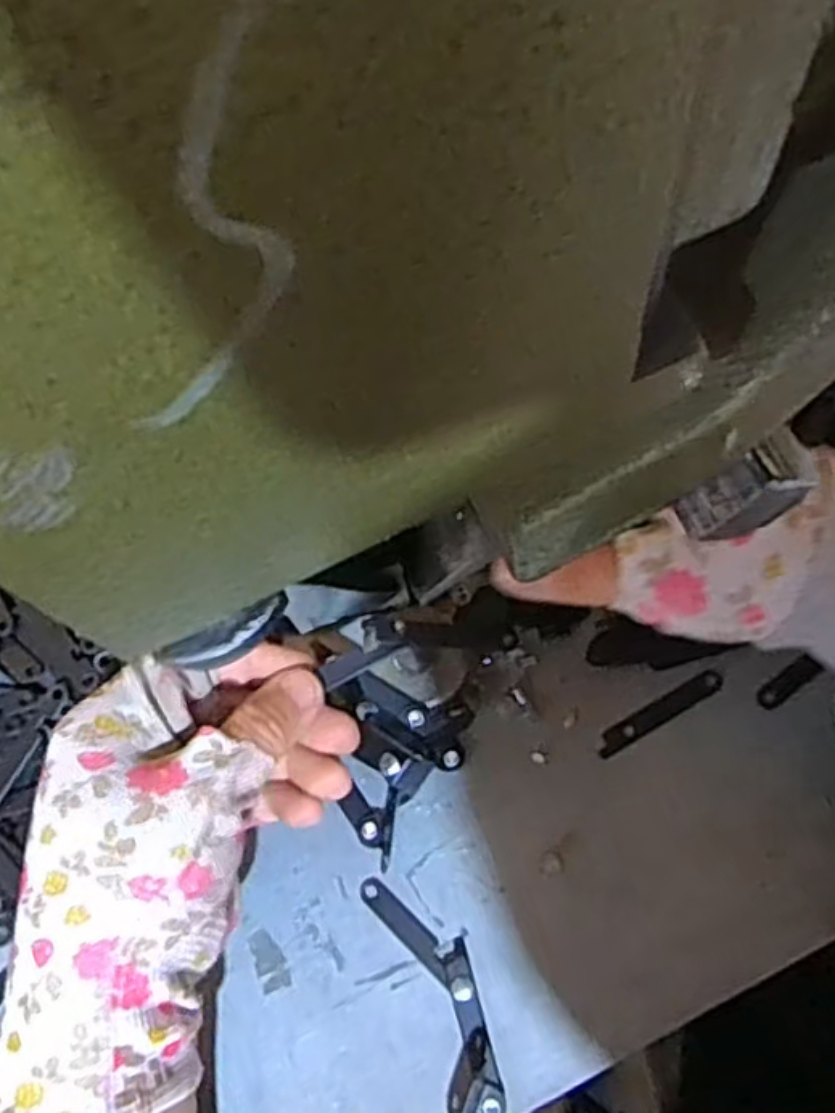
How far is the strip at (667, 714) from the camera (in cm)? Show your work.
Endpoints: (598, 749), (721, 675)
Physical size: about 5.4 cm
Size in the image = sqrt((721 - 598)^2 + (749 - 675)^2) = 144 px
Focal length: about 950 px
Depth = focal length * physical size / size in the image = 950 * 5.4 / 144 = 35.6 cm
